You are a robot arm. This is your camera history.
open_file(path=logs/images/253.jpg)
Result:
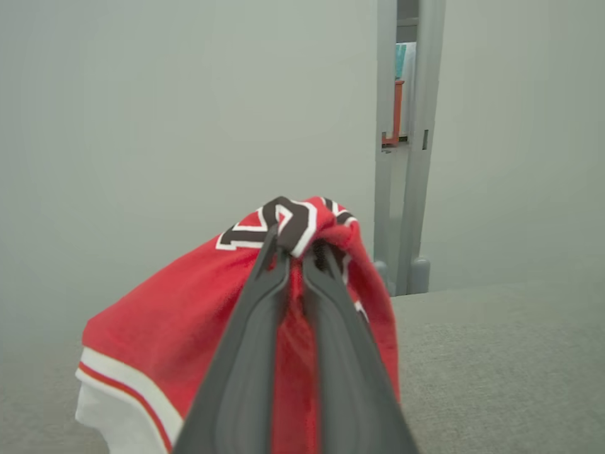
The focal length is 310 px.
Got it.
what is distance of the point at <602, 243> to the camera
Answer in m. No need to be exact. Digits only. 0.70
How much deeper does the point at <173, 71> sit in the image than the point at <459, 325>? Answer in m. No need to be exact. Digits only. 0.12
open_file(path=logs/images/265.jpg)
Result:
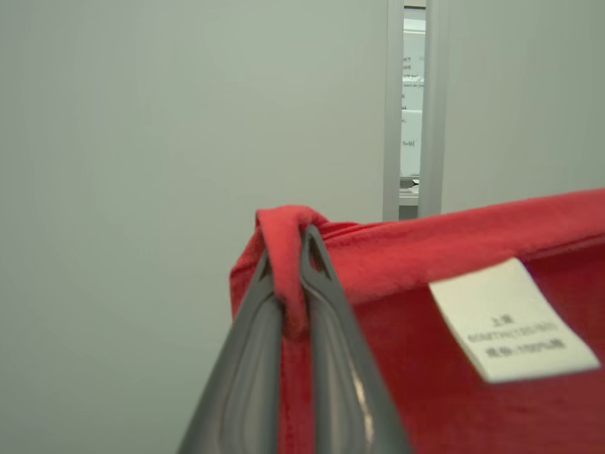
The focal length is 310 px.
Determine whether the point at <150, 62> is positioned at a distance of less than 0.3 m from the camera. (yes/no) No.
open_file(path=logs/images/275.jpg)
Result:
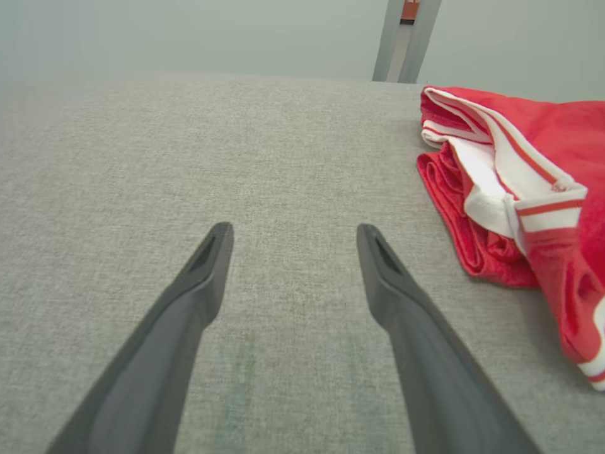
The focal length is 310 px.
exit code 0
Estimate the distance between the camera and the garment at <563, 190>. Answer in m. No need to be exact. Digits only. 0.16
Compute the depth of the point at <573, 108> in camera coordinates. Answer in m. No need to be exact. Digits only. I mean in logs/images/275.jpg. 0.24
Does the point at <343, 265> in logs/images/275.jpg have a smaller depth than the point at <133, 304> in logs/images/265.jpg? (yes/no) Yes.
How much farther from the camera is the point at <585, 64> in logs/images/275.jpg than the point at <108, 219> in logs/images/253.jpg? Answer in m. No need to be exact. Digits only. 0.12
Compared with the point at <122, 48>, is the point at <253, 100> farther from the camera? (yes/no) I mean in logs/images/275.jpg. No.
